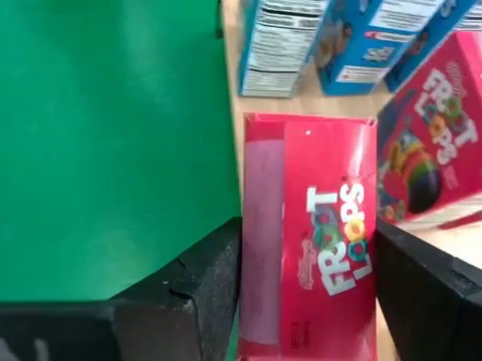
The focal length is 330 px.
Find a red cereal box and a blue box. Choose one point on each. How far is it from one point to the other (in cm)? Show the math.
Red cereal box: at (308, 195), depth ≈ 8.7 cm
Blue box: at (281, 21), depth ≈ 17.7 cm
Difference in the image plane ≈ 9.0 cm
Depth difference = 17.7 − 8.7 = 9.0 cm
Distance = √(difference in the image plane² + depth difference²) = √(9.0² + 9.0²) = 12.7 cm
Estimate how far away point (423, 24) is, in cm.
19.5
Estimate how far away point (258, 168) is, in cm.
9.1
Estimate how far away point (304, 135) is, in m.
0.088
